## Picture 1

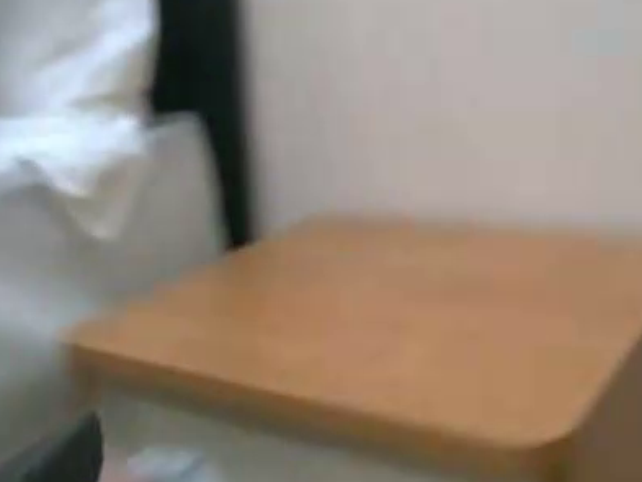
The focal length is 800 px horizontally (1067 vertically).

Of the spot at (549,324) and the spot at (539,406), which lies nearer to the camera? The spot at (539,406) is in front.
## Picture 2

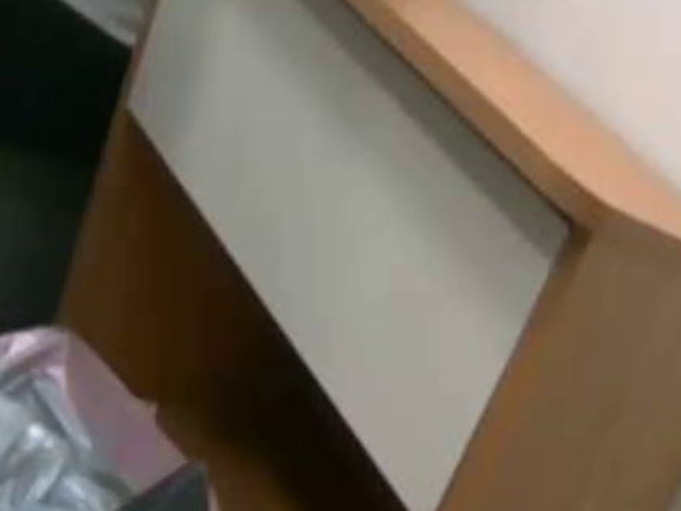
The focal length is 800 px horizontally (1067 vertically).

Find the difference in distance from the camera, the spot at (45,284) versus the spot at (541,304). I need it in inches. by 14.5 inches
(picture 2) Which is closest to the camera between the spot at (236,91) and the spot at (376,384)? The spot at (376,384).
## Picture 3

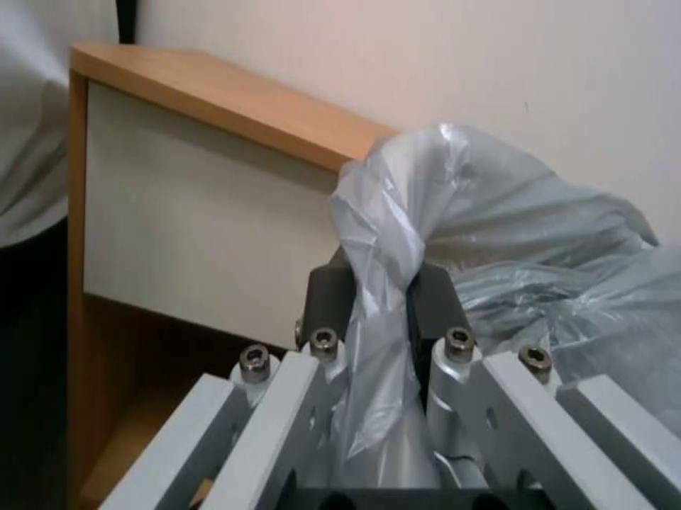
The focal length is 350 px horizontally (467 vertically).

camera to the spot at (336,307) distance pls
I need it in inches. Roughly 4.4 inches.
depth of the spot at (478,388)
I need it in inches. About 3.4 inches from the camera.
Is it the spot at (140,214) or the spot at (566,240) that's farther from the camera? The farther one is the spot at (140,214).
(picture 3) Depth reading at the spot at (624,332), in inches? Around 5.7 inches.
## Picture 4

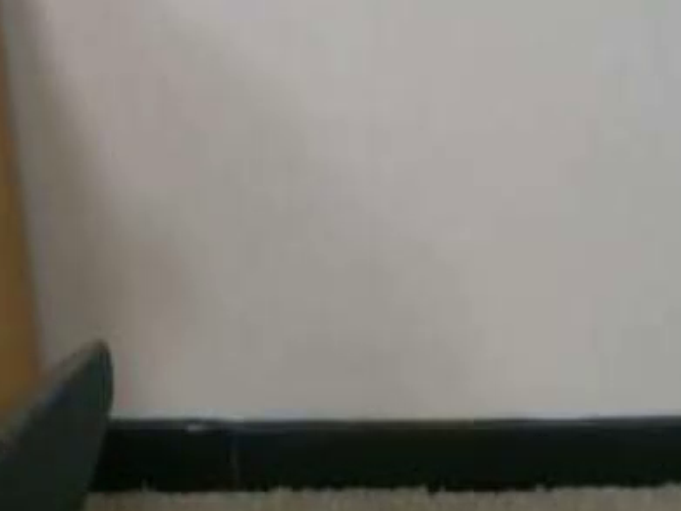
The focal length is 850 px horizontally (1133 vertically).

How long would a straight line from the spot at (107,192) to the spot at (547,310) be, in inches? Approximately 14.4 inches.
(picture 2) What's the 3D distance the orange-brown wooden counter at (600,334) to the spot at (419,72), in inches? It comes to 5.7 inches.
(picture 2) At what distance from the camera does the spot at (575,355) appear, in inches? Around 16.3 inches.
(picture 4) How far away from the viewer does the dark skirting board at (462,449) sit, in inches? Around 29.2 inches.
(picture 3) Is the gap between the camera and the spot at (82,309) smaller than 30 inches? Yes
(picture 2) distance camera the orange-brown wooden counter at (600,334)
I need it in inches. About 16.5 inches from the camera.
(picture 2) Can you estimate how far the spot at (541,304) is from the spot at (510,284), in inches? 0.7 inches
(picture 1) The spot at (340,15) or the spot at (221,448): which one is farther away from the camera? My answer is the spot at (340,15).
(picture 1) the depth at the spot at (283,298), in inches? Close to 24.8 inches.
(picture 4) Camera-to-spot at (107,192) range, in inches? It's about 27.0 inches away.
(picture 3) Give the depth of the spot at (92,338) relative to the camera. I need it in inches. Roughly 13.6 inches from the viewpoint.
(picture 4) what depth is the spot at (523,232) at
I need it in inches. Roughly 26.8 inches.
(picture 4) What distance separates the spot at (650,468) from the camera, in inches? Maybe 29.1 inches.
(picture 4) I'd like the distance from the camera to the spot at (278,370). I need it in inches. Around 28.8 inches.
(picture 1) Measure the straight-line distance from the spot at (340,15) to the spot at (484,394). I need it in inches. About 18.0 inches.
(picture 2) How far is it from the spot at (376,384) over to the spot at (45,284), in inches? Close to 15.8 inches.
